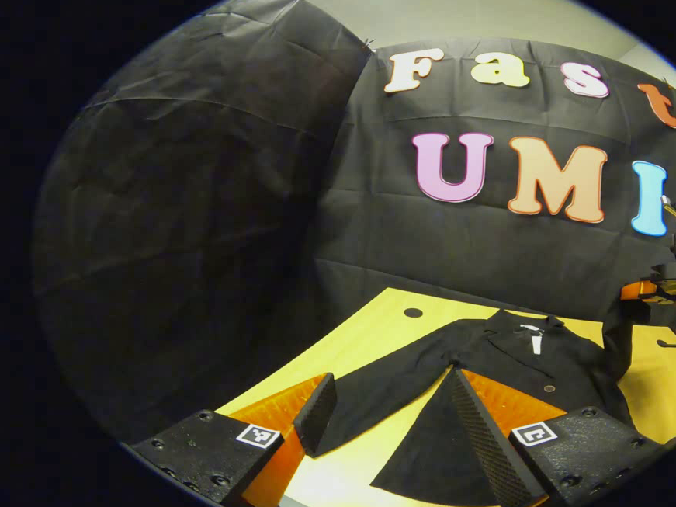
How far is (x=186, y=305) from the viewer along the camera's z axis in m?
0.495

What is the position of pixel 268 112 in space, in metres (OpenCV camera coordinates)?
(-0.238, -0.473, 0.611)

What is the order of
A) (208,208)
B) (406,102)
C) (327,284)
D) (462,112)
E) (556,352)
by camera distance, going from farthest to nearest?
(327,284) → (406,102) → (462,112) → (208,208) → (556,352)

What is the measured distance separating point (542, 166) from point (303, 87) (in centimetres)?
85.9

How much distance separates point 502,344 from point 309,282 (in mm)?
775

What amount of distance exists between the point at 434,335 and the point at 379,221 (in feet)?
1.911

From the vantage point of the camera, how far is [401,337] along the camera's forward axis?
46.6 centimetres

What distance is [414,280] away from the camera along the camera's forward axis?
87.2 centimetres

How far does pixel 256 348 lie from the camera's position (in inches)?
29.01

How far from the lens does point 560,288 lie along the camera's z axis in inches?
20.99

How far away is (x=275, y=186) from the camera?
28.77 inches

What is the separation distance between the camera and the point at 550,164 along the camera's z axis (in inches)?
19.61

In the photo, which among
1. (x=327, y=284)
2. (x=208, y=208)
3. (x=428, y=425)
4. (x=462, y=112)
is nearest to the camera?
(x=428, y=425)

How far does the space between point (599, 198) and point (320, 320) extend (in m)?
1.261

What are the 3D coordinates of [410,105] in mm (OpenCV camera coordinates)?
(246, -674, 784)

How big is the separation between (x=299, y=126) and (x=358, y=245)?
57.5 centimetres

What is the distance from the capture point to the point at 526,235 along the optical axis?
596 mm

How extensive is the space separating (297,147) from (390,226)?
18.61 inches

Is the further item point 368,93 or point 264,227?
point 368,93

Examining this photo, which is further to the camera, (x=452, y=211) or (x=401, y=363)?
(x=452, y=211)

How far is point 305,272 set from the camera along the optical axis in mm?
984

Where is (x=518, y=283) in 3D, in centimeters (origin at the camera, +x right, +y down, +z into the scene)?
(57.5, 10.7, 62.9)

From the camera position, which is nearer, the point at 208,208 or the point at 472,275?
the point at 208,208
